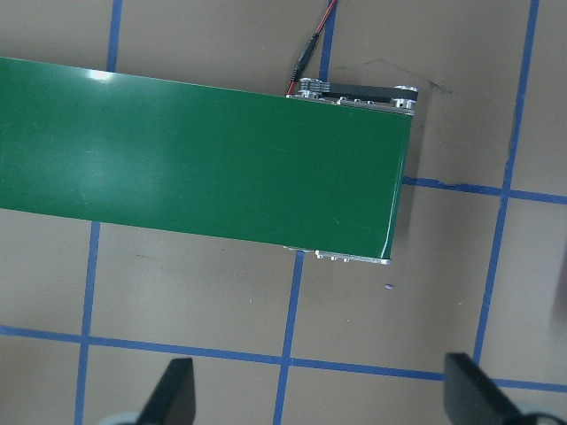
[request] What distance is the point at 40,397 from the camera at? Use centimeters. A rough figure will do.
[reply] The point at 40,397 lies at roughly 50 cm from the camera.
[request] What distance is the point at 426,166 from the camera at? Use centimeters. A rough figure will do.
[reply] The point at 426,166 lies at roughly 49 cm from the camera.
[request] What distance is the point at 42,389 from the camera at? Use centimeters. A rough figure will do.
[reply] The point at 42,389 lies at roughly 50 cm from the camera.
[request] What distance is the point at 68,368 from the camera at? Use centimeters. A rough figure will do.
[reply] The point at 68,368 lies at roughly 50 cm from the camera.
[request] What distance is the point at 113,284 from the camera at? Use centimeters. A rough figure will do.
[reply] The point at 113,284 lies at roughly 49 cm from the camera.
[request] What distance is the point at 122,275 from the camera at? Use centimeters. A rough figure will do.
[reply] The point at 122,275 lies at roughly 49 cm from the camera.
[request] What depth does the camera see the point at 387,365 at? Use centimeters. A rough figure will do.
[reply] The point at 387,365 is at a depth of 51 cm.
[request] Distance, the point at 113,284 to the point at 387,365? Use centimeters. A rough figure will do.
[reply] The real-world distance between the point at 113,284 and the point at 387,365 is approximately 35 cm.
